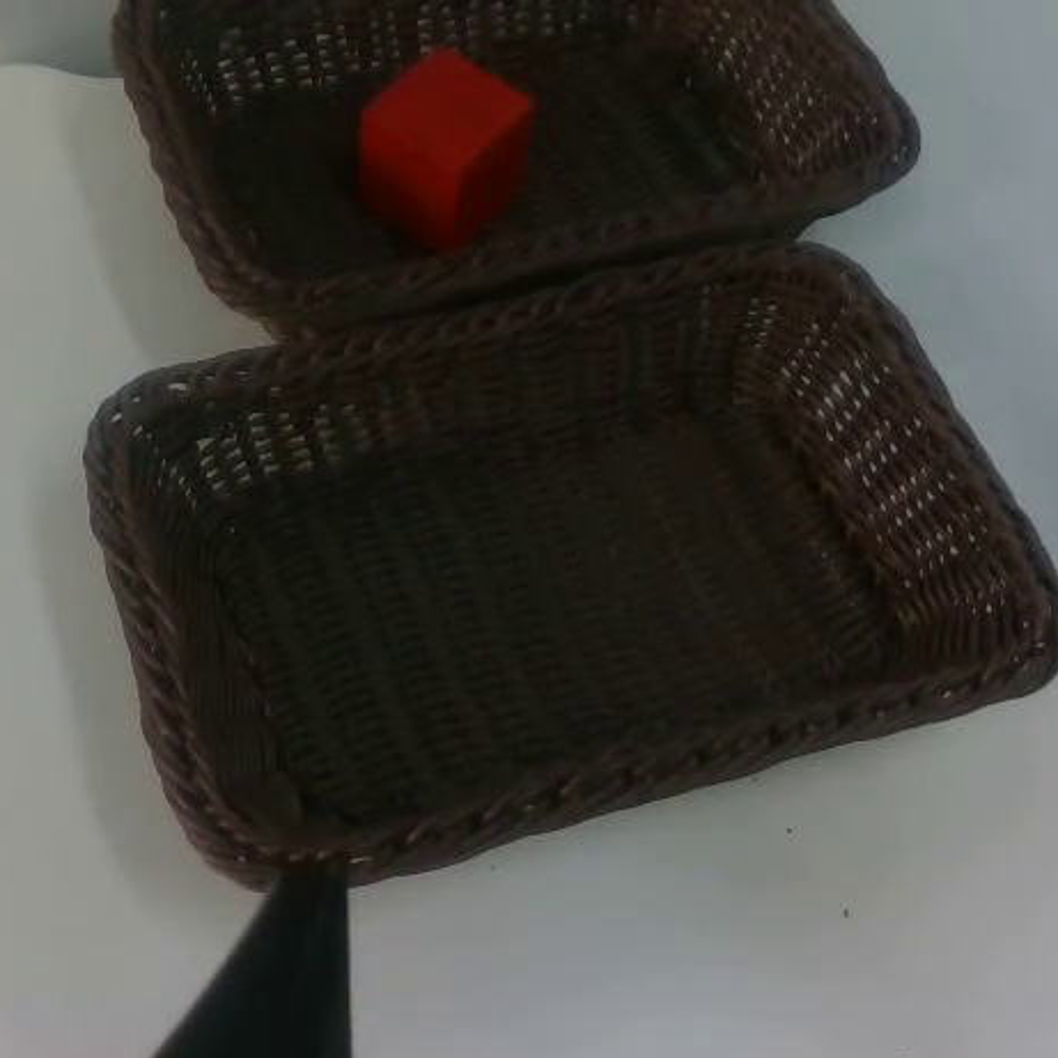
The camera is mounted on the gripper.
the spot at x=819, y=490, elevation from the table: 1.6 cm
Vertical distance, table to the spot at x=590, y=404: 2.4 cm
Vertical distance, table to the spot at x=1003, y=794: 0.0 cm
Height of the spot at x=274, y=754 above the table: 1.8 cm
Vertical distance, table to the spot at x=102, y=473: 6.4 cm
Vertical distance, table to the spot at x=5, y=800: 0.0 cm
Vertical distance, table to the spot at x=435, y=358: 5.6 cm
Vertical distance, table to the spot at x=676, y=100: 1.8 cm
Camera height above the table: 44.6 cm
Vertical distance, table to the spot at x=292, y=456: 2.9 cm
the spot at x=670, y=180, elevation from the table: 1.8 cm
